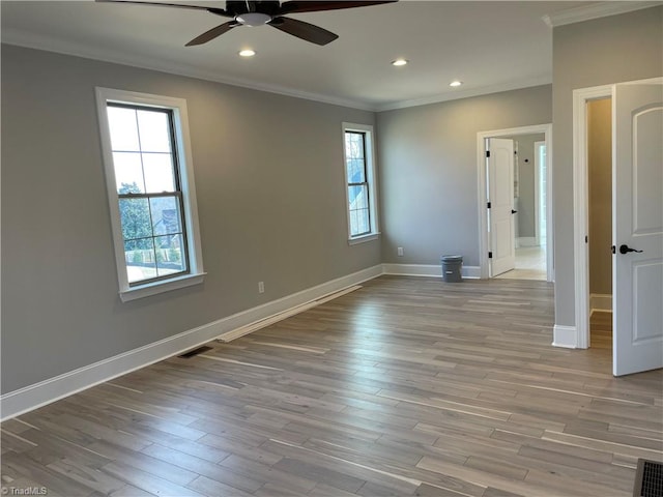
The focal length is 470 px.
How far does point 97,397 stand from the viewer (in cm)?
344

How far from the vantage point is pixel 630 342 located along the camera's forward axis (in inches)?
129

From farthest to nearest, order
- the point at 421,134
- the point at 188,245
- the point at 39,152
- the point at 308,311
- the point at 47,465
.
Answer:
the point at 421,134 → the point at 308,311 → the point at 188,245 → the point at 39,152 → the point at 47,465

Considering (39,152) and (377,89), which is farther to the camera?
(377,89)

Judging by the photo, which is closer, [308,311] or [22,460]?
[22,460]

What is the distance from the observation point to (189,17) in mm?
3090

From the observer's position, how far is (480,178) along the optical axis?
6535mm

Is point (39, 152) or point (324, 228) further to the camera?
point (324, 228)

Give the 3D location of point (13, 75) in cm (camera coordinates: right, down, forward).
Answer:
(-214, -117, 317)

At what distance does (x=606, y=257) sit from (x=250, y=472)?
13.4 ft

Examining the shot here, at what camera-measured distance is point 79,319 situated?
357 cm

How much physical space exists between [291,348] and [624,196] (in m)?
2.89

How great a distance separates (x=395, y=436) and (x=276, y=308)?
9.86 ft

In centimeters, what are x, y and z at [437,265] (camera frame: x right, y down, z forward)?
(160, 26, 707)

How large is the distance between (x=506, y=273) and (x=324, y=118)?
3.50 meters

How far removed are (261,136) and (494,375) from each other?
11.3 ft

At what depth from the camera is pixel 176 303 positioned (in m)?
4.31

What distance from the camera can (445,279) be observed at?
6645 millimetres

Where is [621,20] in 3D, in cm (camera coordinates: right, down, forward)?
(211, -167, 342)

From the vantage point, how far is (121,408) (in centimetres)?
324

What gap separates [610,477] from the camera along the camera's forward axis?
7.17 ft

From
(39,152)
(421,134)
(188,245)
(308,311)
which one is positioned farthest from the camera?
(421,134)

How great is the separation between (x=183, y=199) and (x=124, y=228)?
659 mm
